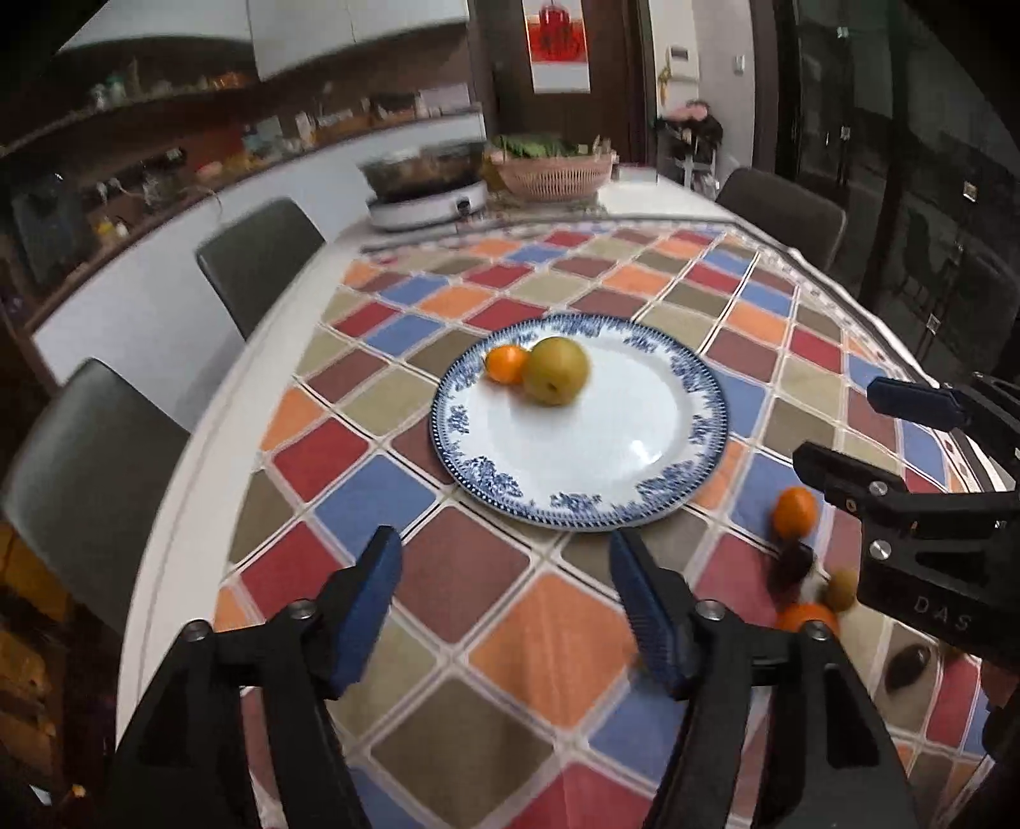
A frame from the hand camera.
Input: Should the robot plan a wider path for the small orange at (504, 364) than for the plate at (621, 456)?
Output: no
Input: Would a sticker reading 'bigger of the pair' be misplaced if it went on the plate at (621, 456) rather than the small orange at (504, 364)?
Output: no
